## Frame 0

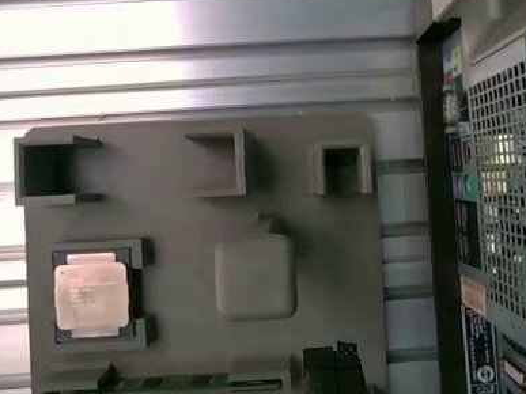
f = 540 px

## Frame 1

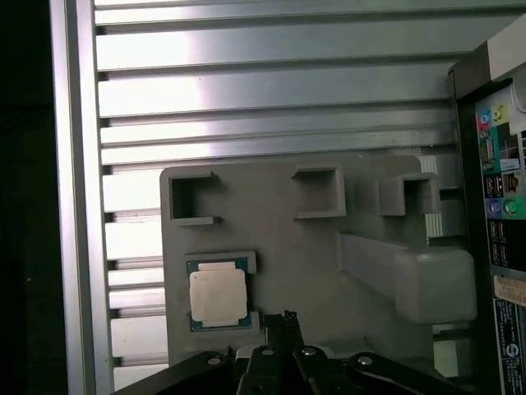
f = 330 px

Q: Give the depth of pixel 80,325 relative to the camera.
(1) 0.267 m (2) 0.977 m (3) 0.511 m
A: (1) 0.267 m
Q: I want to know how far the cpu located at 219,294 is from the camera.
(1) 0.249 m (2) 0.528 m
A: (1) 0.249 m
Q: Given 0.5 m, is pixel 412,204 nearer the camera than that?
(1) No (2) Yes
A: (2) Yes
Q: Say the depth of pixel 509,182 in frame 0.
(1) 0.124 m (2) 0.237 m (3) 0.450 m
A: (2) 0.237 m
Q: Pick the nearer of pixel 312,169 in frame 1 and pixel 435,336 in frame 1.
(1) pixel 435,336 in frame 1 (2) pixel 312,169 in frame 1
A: (2) pixel 312,169 in frame 1
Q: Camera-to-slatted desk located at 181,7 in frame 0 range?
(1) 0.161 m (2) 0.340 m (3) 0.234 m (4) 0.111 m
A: (2) 0.340 m
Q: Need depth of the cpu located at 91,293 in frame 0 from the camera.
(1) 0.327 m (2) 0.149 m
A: (1) 0.327 m
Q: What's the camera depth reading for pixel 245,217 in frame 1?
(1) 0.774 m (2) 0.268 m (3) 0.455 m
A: (2) 0.268 m
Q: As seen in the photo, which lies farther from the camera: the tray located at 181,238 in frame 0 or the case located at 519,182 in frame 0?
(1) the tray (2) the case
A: (1) the tray
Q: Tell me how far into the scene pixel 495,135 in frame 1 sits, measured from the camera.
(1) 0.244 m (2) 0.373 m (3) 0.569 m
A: (1) 0.244 m
